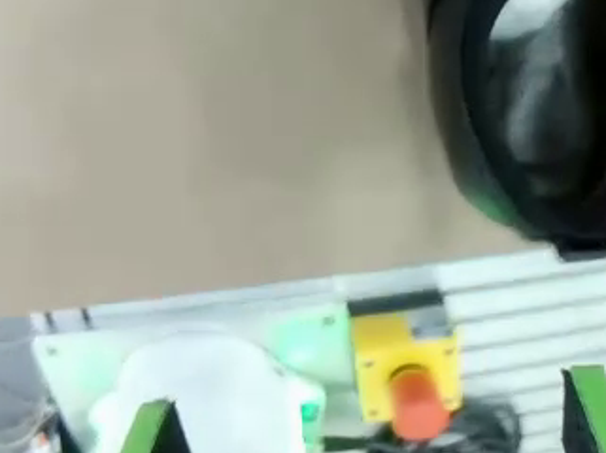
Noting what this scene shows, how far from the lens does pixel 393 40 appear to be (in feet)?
0.898

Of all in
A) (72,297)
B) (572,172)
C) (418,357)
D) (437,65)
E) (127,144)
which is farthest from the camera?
(418,357)

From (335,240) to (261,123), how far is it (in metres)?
0.068

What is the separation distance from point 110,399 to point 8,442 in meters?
1.291

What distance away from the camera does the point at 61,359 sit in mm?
510

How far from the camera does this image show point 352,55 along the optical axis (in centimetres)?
27.6

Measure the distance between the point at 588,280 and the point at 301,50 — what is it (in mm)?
344

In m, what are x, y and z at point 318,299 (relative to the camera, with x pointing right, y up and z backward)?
(0.011, -0.053, -0.500)

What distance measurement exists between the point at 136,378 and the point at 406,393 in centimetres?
20.1

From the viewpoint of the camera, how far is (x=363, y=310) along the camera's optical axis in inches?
19.72

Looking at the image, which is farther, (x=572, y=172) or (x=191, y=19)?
(x=191, y=19)

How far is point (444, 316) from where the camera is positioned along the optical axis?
47.6cm

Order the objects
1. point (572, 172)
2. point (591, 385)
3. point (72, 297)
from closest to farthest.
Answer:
point (591, 385)
point (572, 172)
point (72, 297)

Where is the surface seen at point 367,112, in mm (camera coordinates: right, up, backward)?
(27, 49, -289)

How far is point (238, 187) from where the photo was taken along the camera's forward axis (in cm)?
30.3

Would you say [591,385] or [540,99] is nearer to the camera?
[591,385]

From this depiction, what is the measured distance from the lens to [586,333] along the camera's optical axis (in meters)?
0.536

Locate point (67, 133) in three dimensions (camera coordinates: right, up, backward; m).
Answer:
(-0.103, 0.040, -0.286)

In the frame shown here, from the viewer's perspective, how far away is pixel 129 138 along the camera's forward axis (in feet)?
0.948

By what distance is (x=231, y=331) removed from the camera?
507mm

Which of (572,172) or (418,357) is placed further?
(418,357)

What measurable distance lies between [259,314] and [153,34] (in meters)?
0.276

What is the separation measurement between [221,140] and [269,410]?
249mm
